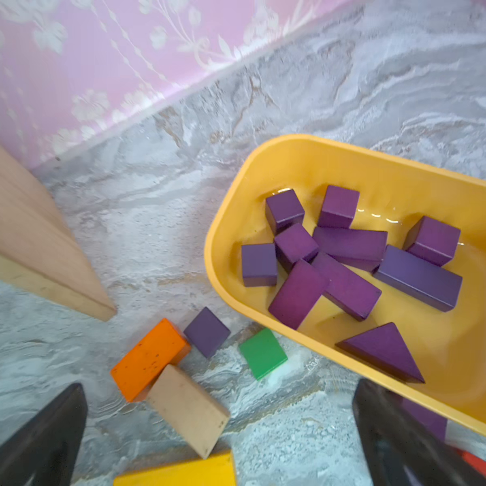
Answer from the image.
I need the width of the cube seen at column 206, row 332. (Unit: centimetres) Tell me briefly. Around 3.2 centimetres, I'd say.
